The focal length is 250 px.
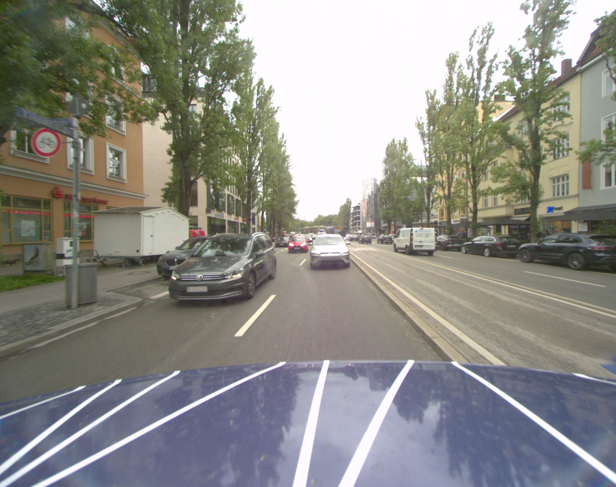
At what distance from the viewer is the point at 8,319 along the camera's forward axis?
5681mm

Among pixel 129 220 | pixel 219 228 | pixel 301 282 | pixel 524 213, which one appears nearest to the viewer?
pixel 301 282

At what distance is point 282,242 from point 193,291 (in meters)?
26.3

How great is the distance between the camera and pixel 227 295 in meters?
5.55

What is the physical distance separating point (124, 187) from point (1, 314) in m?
17.4

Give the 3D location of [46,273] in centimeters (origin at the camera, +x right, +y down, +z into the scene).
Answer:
(-907, 102, 956)

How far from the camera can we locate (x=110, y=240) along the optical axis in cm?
1284

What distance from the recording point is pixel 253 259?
22.2 feet

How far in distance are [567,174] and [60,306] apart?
113ft

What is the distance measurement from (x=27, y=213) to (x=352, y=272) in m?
18.2

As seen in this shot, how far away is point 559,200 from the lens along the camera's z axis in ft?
72.1

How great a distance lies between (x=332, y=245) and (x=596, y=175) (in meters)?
24.2

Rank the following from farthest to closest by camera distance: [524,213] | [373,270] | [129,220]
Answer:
1. [524,213]
2. [129,220]
3. [373,270]

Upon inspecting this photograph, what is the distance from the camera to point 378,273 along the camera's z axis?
30.5 ft

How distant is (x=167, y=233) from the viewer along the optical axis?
1461cm

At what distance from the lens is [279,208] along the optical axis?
47461 mm

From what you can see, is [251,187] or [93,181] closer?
[93,181]

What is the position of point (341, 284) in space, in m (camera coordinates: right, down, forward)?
(1.15, 1.33, 8.13)

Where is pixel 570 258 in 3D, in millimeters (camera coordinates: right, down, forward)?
(11658, 666, 10132)

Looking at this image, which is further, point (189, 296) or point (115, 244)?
point (115, 244)

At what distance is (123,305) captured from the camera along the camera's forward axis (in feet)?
20.8

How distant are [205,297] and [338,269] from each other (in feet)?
22.4

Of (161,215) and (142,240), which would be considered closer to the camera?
(142,240)
